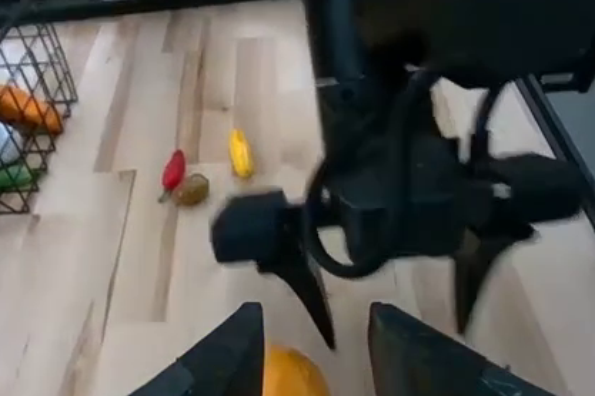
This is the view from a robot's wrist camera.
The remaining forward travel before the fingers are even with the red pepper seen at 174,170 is 29.5 cm.
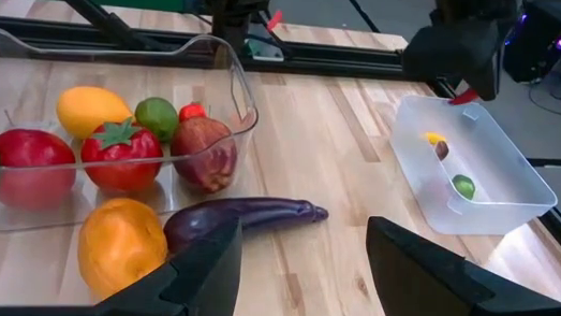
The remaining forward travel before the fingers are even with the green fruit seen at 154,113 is 28.0 cm.
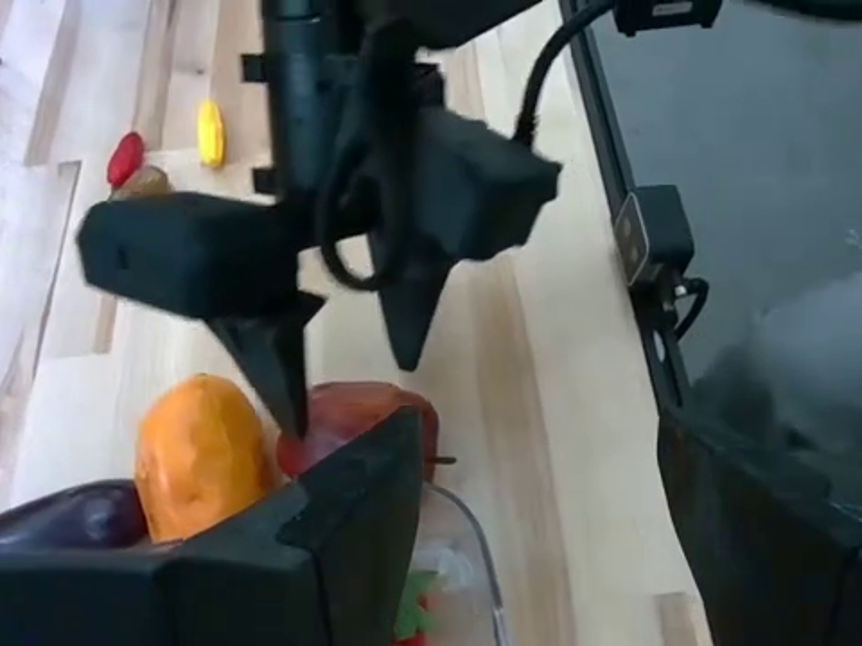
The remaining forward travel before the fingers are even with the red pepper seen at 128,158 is 31.2 cm.
